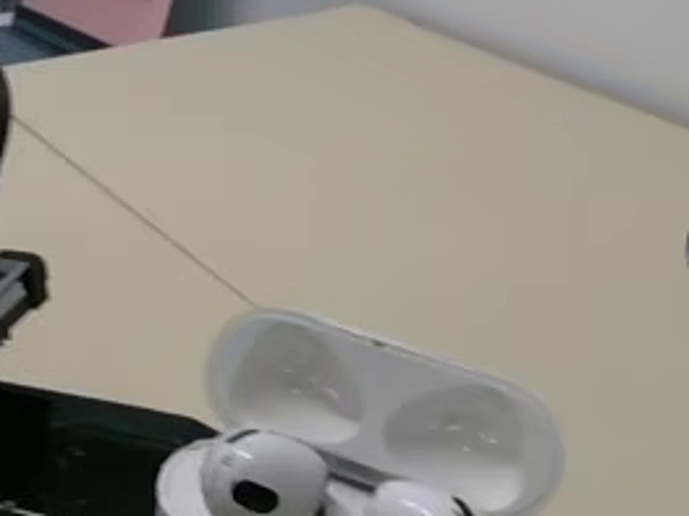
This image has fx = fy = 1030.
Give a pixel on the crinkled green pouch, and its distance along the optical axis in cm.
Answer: I can't see the crinkled green pouch here.
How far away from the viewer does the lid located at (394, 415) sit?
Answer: Roughly 15.3 cm from the viewpoint.
